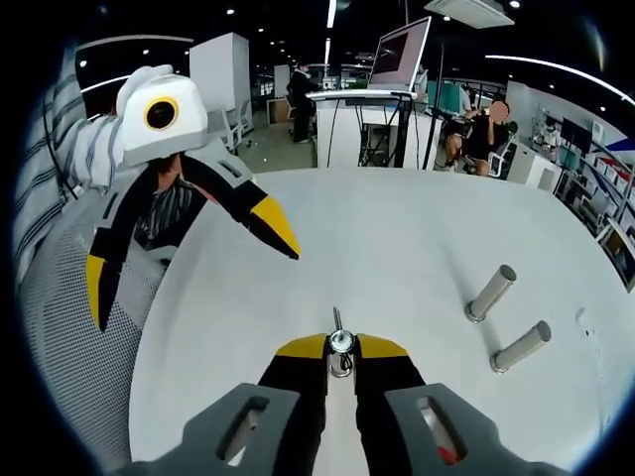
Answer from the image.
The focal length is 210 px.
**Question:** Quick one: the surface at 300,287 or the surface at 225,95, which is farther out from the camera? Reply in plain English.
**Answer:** Probably the surface at 225,95.

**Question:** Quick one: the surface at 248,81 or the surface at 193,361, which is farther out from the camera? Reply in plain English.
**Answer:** Probably the surface at 248,81.

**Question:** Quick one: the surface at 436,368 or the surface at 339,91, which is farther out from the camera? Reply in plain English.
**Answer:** Probably the surface at 339,91.

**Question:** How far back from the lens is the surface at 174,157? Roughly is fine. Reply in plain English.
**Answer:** Estimated at 0.15 meters.

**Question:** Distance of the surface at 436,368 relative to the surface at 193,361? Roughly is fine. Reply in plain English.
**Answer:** 0.21 meters

